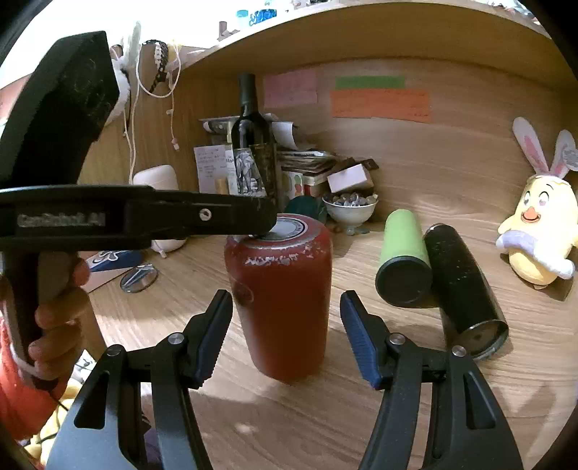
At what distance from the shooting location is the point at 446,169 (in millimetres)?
331

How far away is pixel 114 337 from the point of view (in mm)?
194

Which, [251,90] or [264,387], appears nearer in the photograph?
[264,387]

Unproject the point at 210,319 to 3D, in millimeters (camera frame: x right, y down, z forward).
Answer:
(-32, 34, 89)

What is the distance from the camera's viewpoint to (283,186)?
1.418 ft

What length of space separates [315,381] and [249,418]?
64mm

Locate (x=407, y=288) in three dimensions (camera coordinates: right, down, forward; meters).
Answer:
(0.133, 0.052, 0.212)

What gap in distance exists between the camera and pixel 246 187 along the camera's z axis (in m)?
0.375

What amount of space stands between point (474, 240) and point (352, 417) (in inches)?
16.01

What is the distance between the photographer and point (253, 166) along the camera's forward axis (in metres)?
0.356

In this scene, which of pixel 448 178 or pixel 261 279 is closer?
pixel 261 279

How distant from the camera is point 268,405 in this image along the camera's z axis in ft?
0.465

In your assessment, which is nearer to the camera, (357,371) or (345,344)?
(357,371)

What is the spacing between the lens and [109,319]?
0.221 m

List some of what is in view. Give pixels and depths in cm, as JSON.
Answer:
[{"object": "black tumbler", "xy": [465, 289], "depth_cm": 15.4}, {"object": "green tumbler", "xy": [404, 260], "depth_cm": 20.2}, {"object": "red cup", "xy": [282, 304], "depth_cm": 10.7}]

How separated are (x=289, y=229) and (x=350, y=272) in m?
0.207

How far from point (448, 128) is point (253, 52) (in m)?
0.382

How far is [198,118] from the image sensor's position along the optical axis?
44.0cm
